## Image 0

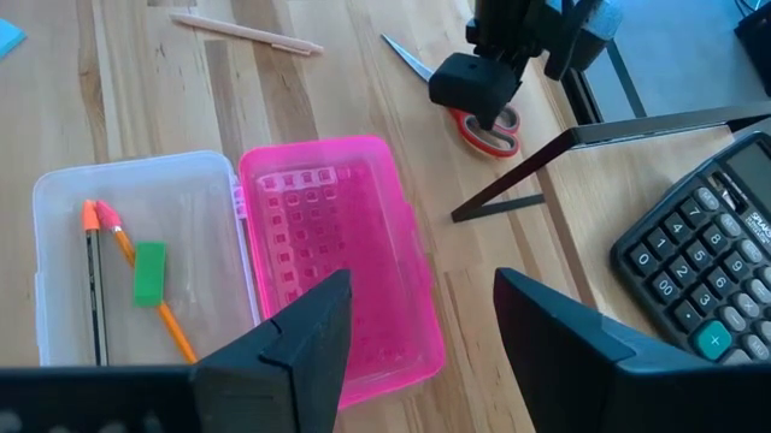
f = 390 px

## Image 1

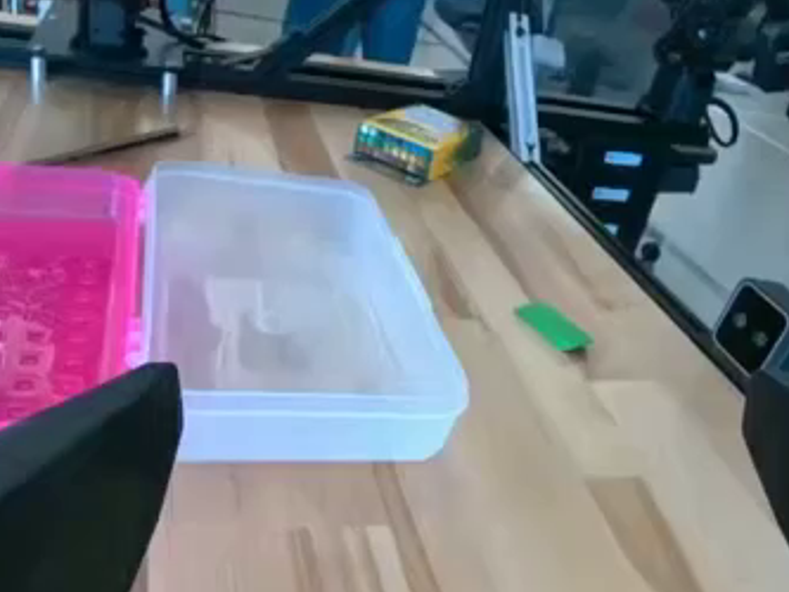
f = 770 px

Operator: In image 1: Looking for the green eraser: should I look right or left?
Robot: right
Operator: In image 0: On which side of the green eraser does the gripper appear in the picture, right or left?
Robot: right
